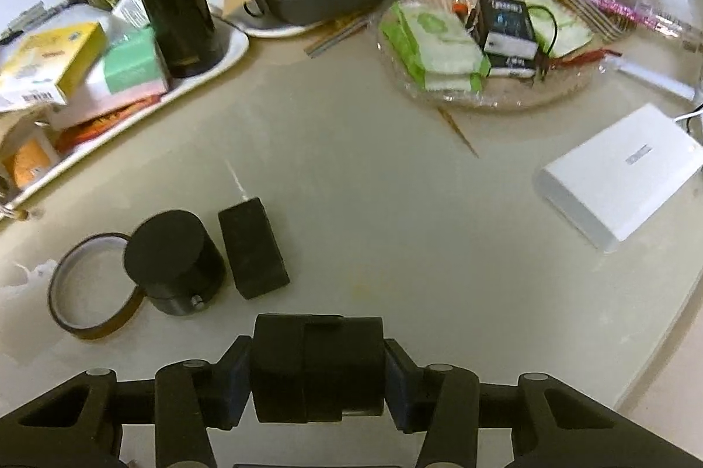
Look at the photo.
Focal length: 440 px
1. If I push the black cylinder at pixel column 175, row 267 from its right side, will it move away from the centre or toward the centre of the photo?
Away from the centre.
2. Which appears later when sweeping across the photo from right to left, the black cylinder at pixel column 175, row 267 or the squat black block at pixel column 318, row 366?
The black cylinder.
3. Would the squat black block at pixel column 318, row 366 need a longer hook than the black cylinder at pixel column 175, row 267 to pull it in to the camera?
No.
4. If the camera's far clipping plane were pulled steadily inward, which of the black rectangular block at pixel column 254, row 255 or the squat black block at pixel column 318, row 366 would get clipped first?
The black rectangular block.
